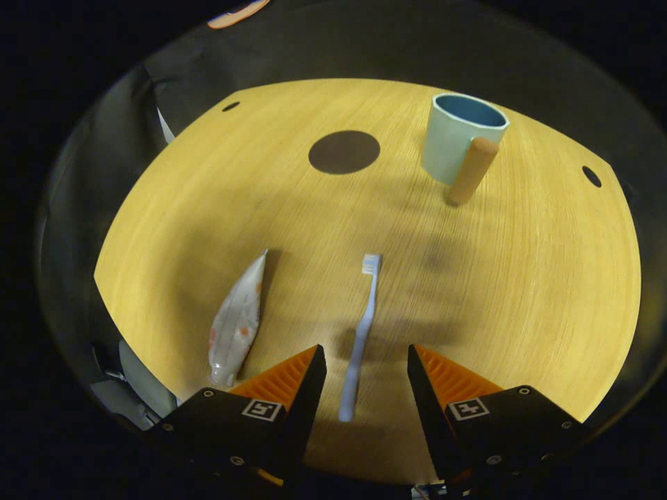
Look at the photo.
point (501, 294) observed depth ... 15.9 centimeters
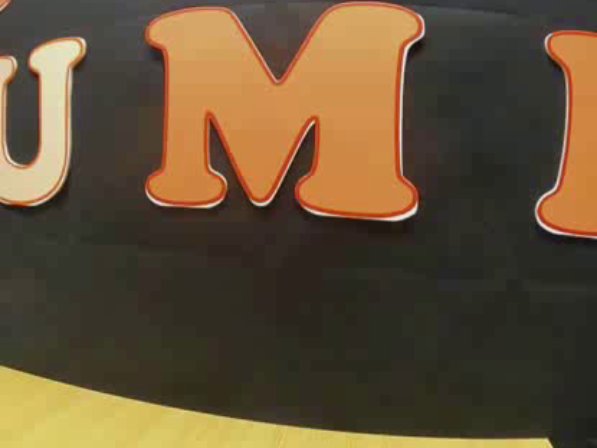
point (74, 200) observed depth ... 62.5 centimeters
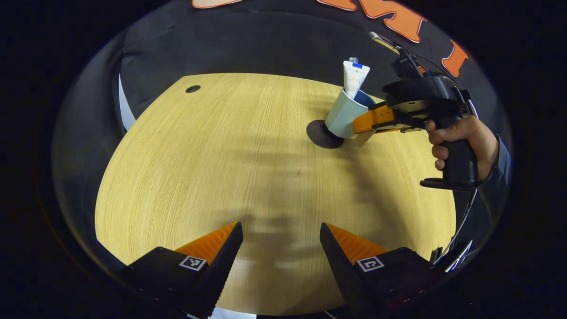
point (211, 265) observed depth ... 6.7 centimeters
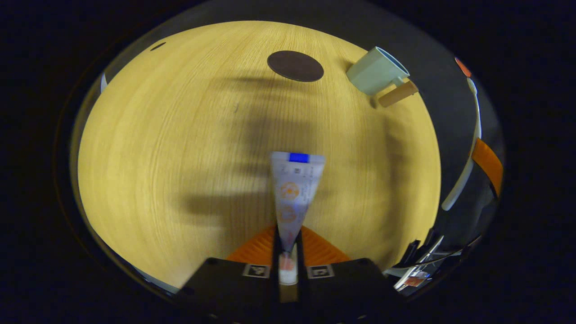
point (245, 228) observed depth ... 13.5 centimeters
